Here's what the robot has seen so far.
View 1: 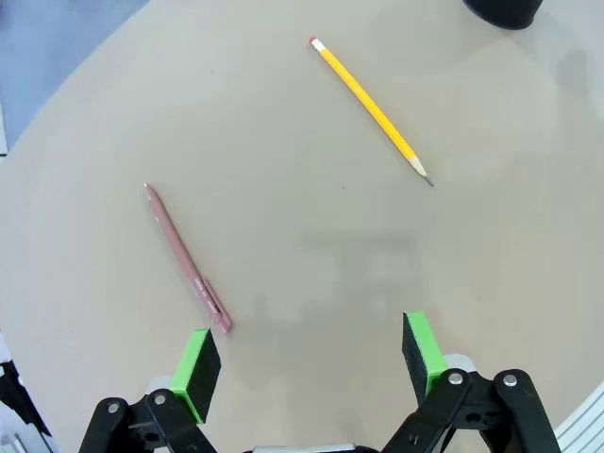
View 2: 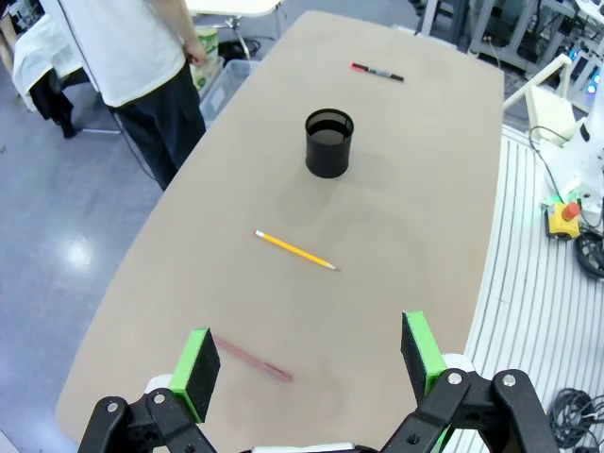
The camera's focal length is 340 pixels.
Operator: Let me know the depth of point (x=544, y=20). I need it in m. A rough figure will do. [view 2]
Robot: Approximately 1.68 meters.
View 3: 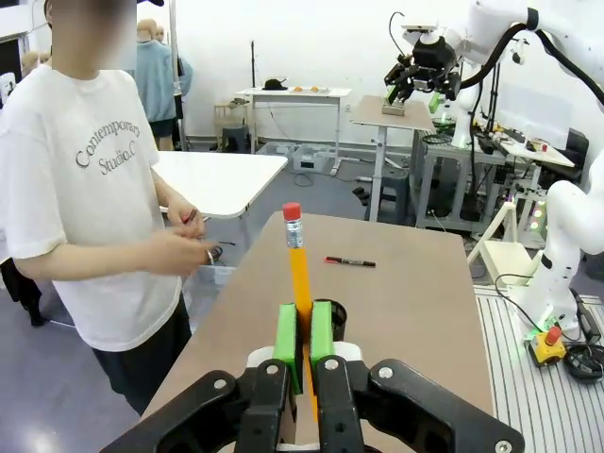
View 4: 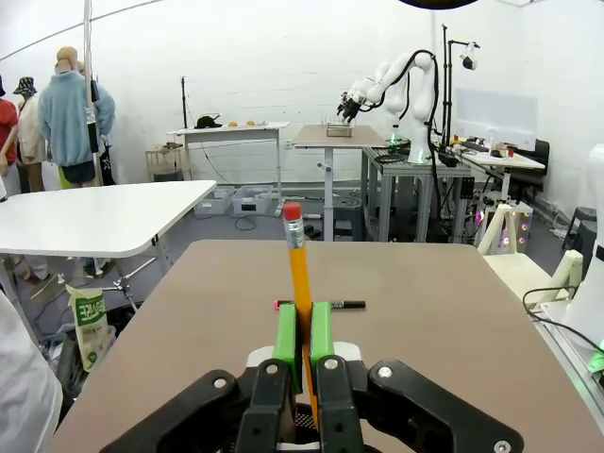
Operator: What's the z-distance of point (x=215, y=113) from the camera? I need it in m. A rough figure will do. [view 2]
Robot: Estimated at 1.84 meters.
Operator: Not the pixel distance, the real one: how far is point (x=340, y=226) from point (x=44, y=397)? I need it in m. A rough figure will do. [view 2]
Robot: About 1.79 meters.
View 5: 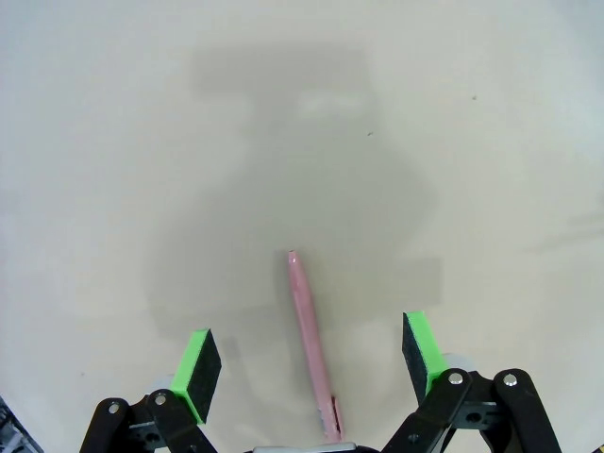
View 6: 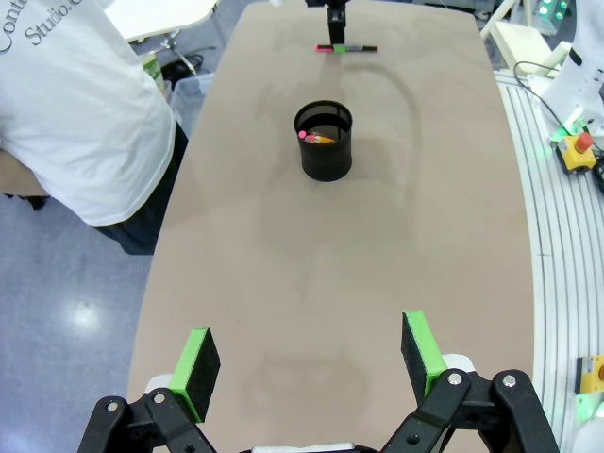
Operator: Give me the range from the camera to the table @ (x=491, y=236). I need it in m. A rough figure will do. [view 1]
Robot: 0.23 meters or so.
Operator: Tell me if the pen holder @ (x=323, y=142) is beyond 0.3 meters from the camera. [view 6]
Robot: Yes
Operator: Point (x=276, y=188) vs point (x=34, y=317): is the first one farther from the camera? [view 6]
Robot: No
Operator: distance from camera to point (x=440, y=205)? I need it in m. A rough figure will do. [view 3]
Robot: The depth is 2.67 meters.
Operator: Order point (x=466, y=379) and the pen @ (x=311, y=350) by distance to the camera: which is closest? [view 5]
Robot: Point (x=466, y=379), by the look of it.
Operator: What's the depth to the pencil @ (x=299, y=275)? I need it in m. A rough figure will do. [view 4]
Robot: It's about 0.15 meters away.
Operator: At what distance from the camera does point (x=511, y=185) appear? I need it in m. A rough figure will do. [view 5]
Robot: It's about 0.16 meters away.
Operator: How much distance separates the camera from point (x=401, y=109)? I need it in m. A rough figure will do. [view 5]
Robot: Roughly 0.15 meters from the viewpoint.
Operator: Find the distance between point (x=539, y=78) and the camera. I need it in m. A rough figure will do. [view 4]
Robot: That's 3.05 meters.
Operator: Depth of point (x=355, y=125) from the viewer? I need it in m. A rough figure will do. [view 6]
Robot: Around 0.58 meters.
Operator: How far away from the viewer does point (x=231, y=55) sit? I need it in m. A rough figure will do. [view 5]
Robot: 0.14 meters or so.
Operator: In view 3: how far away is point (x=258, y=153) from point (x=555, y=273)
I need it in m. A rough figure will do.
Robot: Approximately 3.67 meters.
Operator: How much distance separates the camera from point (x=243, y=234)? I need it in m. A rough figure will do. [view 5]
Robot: Around 0.16 meters.
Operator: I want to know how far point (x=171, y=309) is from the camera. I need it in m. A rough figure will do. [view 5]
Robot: It's roughly 0.17 meters from the lens.
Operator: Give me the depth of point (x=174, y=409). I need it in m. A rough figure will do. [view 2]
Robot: Maybe 0.09 meters.
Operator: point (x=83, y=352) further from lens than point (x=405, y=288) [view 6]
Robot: Yes
